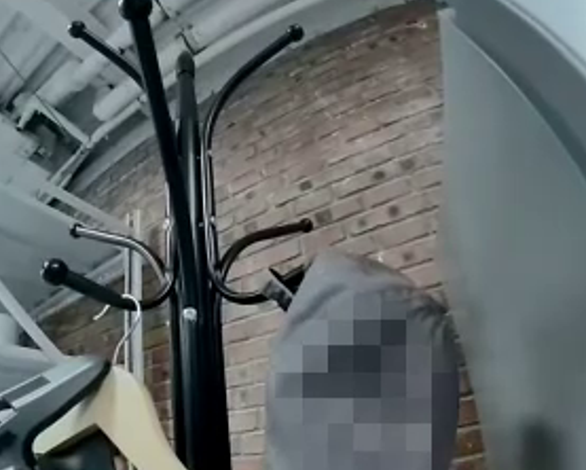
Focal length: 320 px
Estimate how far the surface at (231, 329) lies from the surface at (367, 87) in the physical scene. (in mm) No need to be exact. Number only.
862
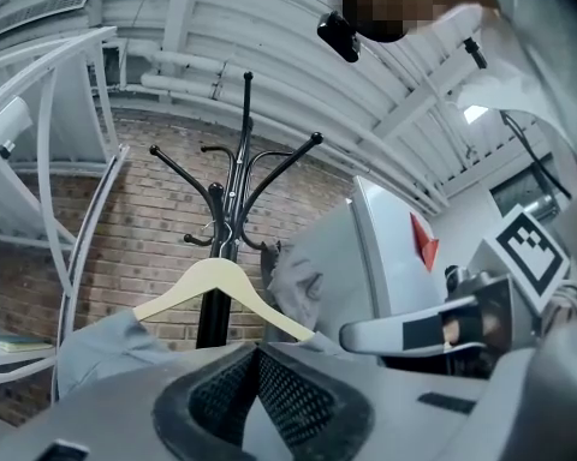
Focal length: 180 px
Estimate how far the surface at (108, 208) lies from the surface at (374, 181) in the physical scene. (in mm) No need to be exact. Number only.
2389
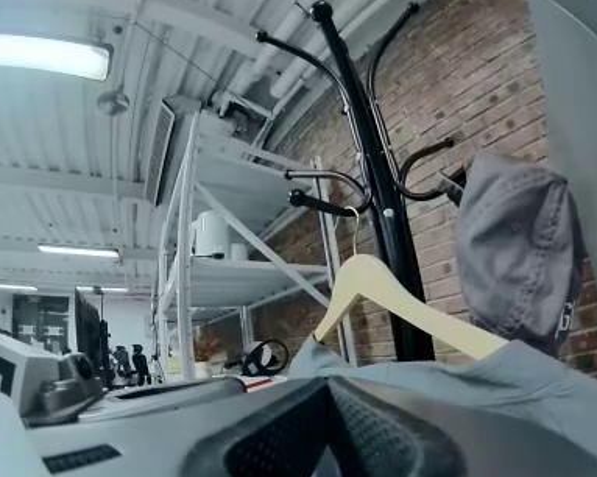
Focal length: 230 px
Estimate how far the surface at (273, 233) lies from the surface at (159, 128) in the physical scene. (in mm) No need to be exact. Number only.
1174
